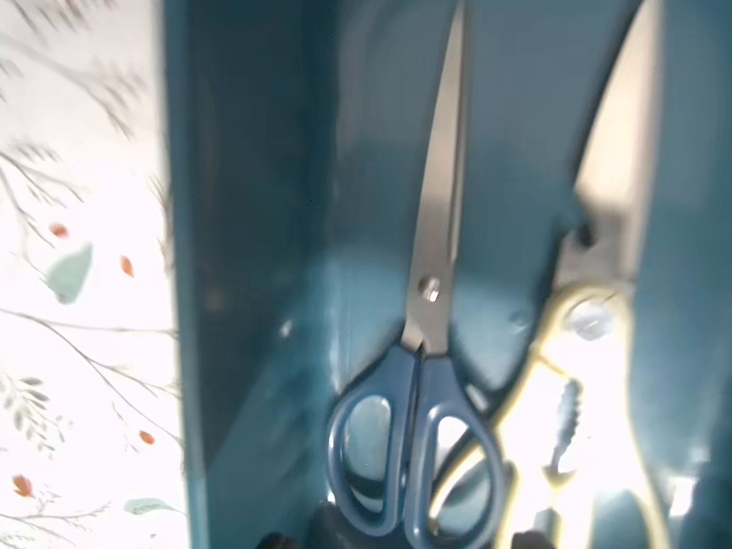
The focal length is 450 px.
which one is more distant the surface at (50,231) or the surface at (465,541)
The surface at (50,231).

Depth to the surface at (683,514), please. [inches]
Approx. 5.6 inches.

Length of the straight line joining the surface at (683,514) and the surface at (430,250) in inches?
Approx. 4.8 inches.

